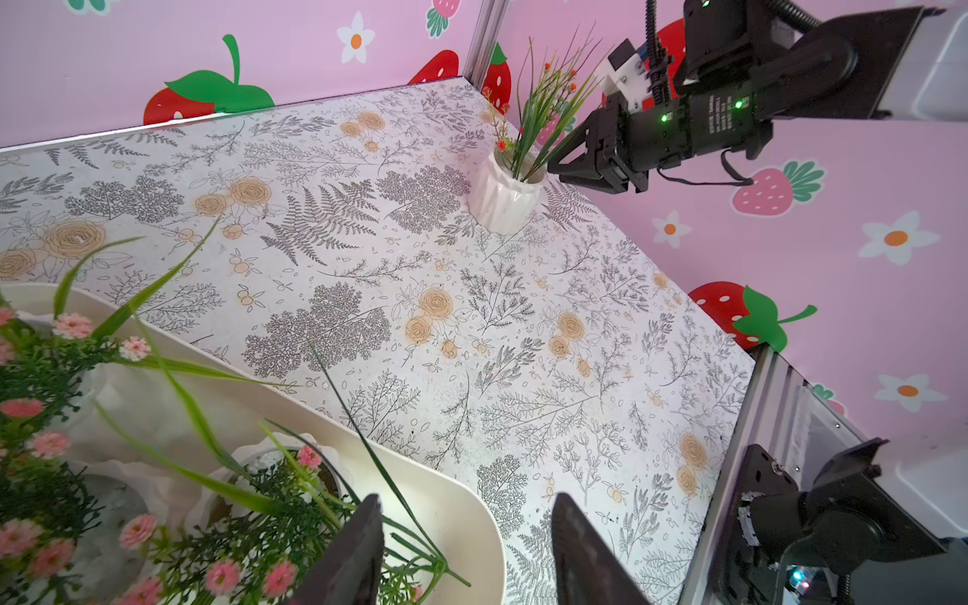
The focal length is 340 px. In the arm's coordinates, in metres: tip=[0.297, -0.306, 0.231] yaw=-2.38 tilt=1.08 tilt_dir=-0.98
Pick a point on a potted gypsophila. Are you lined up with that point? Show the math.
Potted gypsophila: pixel (508, 183)
Spot straight below the gripper: (389, 538)
Gap right in the picture ≈ 0.090 m
Gap up in the picture ≈ 0.347 m
Picture right, in the arm's axes = (cos(yaw), sin(yaw)) = (cos(-2.38), sin(-2.38)) = (-0.724, -0.690)
Picture up, in the arm's axes = (-sin(yaw), cos(yaw)) = (0.690, -0.724)
Move = gap right · picture right + gap up · picture up = 0.090 · (-0.724, -0.690) + 0.347 · (0.690, -0.724) = (0.174, -0.313) m
Target = tip + move = (0.297, -0.306) + (0.174, -0.313) = (0.471, -0.619) m
Distance to move = √(0.174² + (-0.313)²) = 0.358 m
Lined up (within 0.02 m)? 0.358 ≥ 0.02, so no
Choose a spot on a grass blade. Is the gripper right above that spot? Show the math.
Grass blade: pixel (112, 322)
Spot straight below the gripper: (389, 538)
Gap right in the picture ≈ -0.162 m
Gap up in the picture ≈ 0.080 m
Picture right, in the arm's axes = (cos(yaw), sin(yaw)) = (cos(-2.38), sin(-2.38)) = (-0.724, -0.690)
Picture up, in the arm's axes = (-sin(yaw), cos(yaw)) = (0.690, -0.724)
Move = gap right · picture right + gap up · picture up = -0.162 · (-0.724, -0.690) + 0.080 · (0.690, -0.724) = (0.172, 0.054) m
Target = tip + move = (0.297, -0.306) + (0.172, 0.054) = (0.469, -0.252) m
Distance to move = √(0.172² + 0.054²) = 0.180 m
Lined up (within 0.02 m)? 0.180 ≥ 0.02, so no
